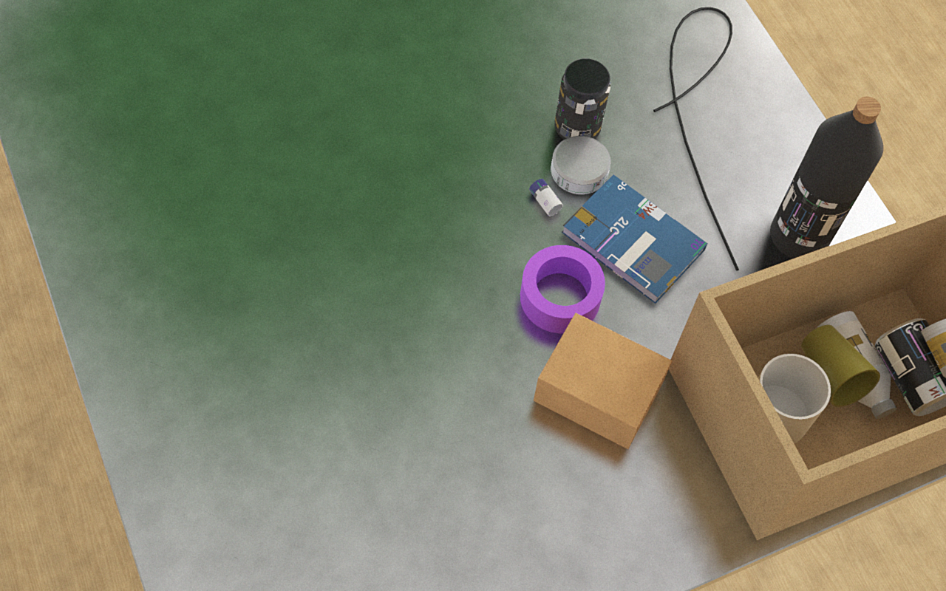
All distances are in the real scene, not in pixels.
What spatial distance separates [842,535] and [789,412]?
1.005 metres

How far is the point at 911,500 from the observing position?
2.592 m

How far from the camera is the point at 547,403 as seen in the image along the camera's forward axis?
1651mm

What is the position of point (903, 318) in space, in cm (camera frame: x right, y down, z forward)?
(60.3, 3.3, 174.2)

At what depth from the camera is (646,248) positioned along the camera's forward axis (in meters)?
1.759

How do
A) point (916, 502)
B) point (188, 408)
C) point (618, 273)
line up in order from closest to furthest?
point (188, 408) → point (618, 273) → point (916, 502)

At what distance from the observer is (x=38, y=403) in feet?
8.594

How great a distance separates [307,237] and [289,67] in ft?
0.994

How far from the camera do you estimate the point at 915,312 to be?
1.748 m

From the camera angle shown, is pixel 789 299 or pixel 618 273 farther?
pixel 618 273

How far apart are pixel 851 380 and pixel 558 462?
0.400 m

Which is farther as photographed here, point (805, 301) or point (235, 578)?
point (805, 301)

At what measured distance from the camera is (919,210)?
9.590 ft

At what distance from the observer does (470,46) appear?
1.938 m

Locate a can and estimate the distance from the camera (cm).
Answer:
[913,366], 160.0 cm

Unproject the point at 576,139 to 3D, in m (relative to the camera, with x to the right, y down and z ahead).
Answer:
(0.151, -0.229, 1.823)

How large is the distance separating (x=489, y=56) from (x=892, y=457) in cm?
86.7

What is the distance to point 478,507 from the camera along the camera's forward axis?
5.237ft
